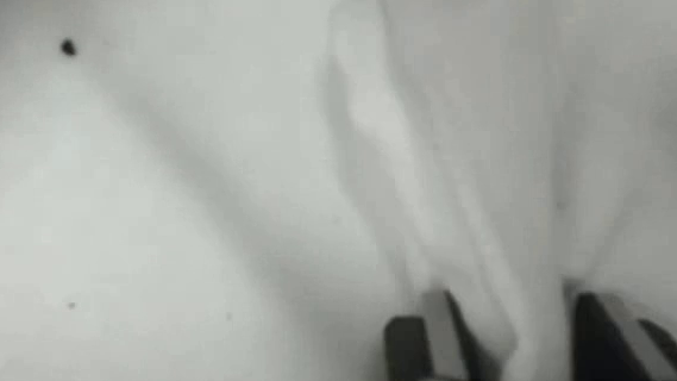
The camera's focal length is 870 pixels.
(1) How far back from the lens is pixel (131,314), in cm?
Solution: 17.5cm
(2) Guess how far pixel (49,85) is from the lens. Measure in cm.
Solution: 17.1cm
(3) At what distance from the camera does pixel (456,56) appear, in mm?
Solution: 158mm
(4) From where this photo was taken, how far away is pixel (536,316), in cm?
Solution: 15.5cm
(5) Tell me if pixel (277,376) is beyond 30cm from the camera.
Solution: no
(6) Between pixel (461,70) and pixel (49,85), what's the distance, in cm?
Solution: 7.8cm
